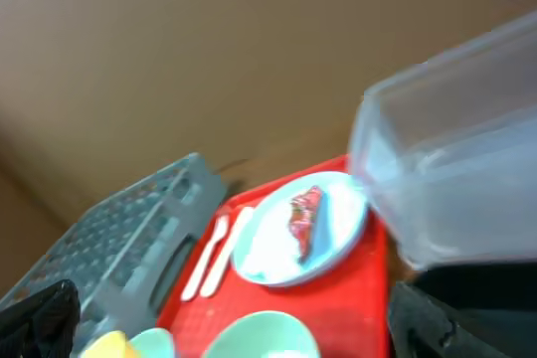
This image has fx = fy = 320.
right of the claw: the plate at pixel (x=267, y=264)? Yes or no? yes
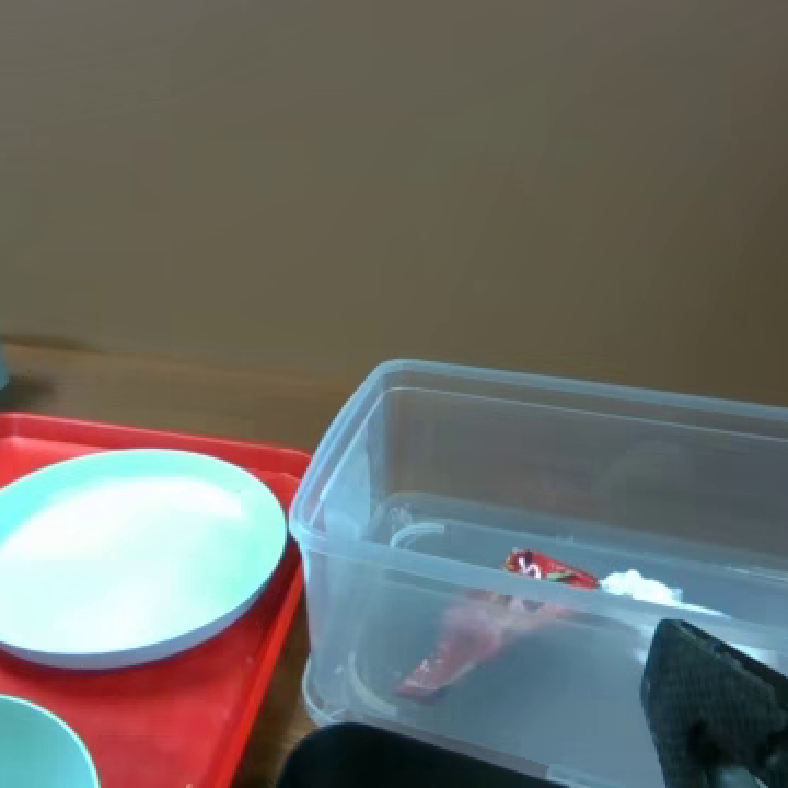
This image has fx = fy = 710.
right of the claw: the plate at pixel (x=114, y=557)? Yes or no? no
